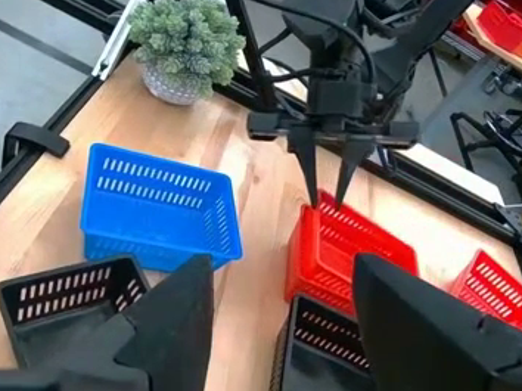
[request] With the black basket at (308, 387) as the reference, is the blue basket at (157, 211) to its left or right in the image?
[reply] left
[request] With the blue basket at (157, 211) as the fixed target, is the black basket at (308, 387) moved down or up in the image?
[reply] up
